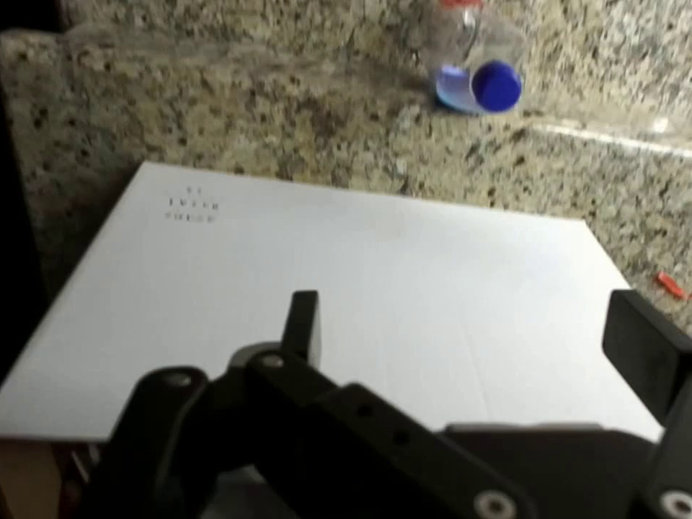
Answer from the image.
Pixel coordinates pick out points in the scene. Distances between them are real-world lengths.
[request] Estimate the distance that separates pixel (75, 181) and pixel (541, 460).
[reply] About 453 mm
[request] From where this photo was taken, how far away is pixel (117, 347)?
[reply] About 281 mm
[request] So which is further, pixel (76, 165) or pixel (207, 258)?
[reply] Pixel (76, 165)
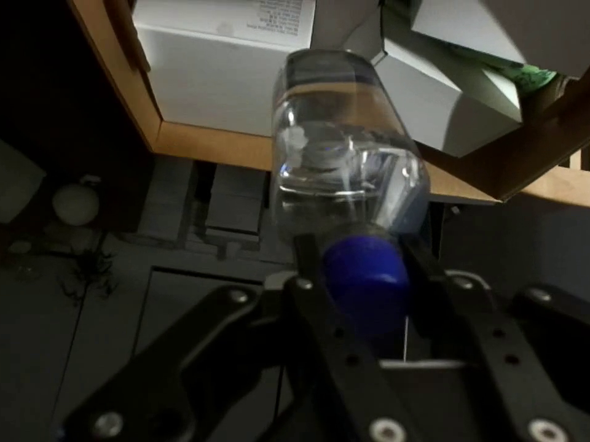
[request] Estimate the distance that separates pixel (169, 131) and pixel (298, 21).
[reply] About 196 mm
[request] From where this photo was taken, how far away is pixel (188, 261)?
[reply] About 3172 mm
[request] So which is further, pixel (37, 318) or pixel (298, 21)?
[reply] Pixel (37, 318)
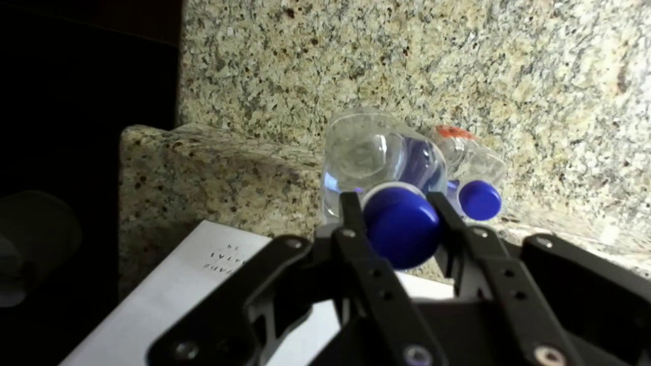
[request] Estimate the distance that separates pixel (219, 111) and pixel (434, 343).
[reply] About 458 mm
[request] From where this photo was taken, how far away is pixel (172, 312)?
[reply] About 280 mm
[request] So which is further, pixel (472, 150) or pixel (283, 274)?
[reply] Pixel (472, 150)
